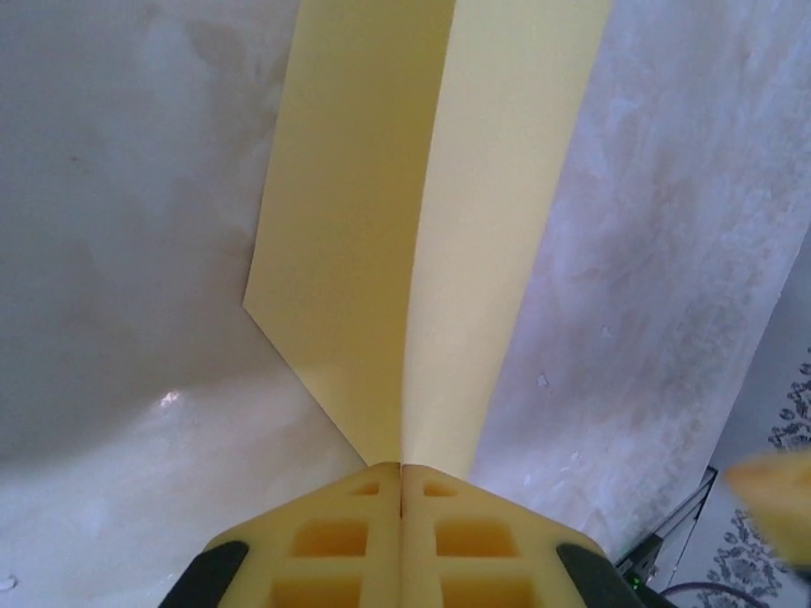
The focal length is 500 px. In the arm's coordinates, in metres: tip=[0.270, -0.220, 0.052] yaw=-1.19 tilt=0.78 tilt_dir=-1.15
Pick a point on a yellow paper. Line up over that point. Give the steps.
Yellow paper: pixel (356, 183)
Going straight down, the gripper lands at: (287, 403)
Error right in the image ≈ 0.002 m
Error up in the image ≈ 0.054 m
Image right, in the arm's axes = (cos(yaw), sin(yaw)) = (cos(-1.19), sin(-1.19)) = (0.372, -0.928)
Image up, in the arm's axes = (-sin(yaw), cos(yaw)) = (0.928, 0.372)
Move = error right × image right + error up × image up = 0.002 × (0.372, -0.928) + 0.054 × (0.928, 0.372) = (0.051, 0.018) m
Goal = tip + move = (0.270, -0.220) + (0.051, 0.018) = (0.321, -0.202) m
Distance to move = √(0.051² + 0.018²) = 0.054 m
Already lined up (within 0.02 m)? 0.054 ≥ 0.02, so no
